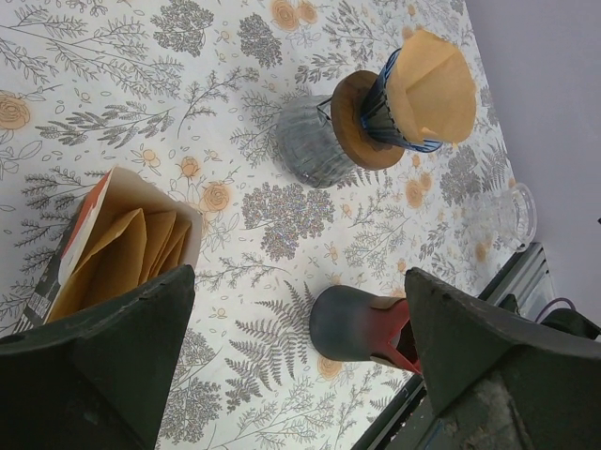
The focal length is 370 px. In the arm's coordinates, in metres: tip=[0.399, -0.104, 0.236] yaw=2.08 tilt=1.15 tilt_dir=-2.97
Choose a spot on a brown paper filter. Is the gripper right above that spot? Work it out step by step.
Brown paper filter: pixel (430, 88)
Where the gripper would land: (148, 282)
Error right in the picture: about 0.198 m
Error up in the picture: about 0.187 m
Picture right, in the arm's axes = (cos(yaw), sin(yaw)) = (cos(2.08), sin(2.08)) = (-0.487, 0.873)
Picture up, in the arm's axes = (-sin(yaw), cos(yaw)) = (-0.873, -0.487)
Move = error right * picture right + error up * picture up = 0.198 * (-0.487, 0.873) + 0.187 * (-0.873, -0.487) = (-0.260, 0.082) m
Target = tip + move = (0.399, -0.104) + (-0.260, 0.082) = (0.139, -0.022) m
Length of the move = sqrt((-0.260)^2 + 0.082^2) = 0.273 m
Lined up (within 0.02 m)? 0.273 >= 0.02, so no
